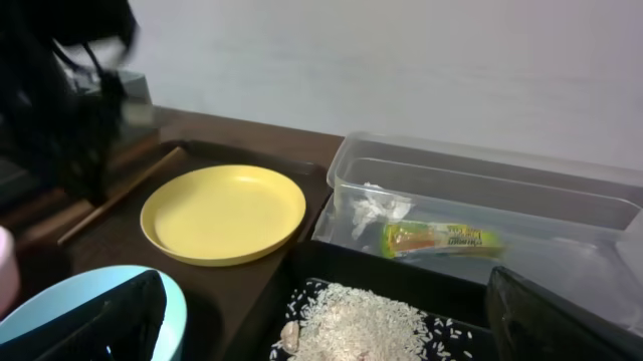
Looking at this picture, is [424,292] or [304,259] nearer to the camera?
[424,292]

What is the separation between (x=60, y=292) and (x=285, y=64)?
48.6 cm

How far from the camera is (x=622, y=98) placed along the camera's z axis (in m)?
0.470

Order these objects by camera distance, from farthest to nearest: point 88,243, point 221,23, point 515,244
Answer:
point 221,23
point 515,244
point 88,243

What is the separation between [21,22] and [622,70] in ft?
2.254

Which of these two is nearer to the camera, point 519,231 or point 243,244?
point 243,244

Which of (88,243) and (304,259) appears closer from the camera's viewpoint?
(304,259)

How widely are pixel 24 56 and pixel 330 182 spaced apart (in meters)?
0.264

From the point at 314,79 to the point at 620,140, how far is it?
0.494 meters

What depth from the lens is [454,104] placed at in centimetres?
54.2

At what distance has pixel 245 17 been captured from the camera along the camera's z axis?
0.583 m

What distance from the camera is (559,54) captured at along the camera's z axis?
0.469 m

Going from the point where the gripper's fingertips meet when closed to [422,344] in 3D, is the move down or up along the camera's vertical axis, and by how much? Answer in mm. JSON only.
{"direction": "down", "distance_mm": 98}

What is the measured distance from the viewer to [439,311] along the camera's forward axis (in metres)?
0.285

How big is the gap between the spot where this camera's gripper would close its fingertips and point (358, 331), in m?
0.195

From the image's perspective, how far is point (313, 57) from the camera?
578mm

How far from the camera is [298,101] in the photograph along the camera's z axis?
62.4 cm

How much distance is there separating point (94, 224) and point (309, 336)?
0.277 m

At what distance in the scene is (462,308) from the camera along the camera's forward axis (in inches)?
10.88

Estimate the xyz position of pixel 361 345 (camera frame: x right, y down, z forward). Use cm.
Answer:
(3.3, 13.1, 25.4)

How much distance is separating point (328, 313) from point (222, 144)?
343 mm

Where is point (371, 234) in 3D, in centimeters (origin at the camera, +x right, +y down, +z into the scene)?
(5.6, 5.9, 34.6)

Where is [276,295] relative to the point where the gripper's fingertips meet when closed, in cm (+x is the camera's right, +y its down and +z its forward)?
(-3.5, 6.5, 18.3)

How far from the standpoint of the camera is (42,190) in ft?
1.378

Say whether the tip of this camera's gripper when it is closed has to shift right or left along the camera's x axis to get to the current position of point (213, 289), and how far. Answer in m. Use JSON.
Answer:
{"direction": "left", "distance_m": 0.095}

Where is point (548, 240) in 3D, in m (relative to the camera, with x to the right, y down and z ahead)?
(0.272, 0.073, 0.383)

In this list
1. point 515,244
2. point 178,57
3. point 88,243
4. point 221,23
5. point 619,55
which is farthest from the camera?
point 178,57
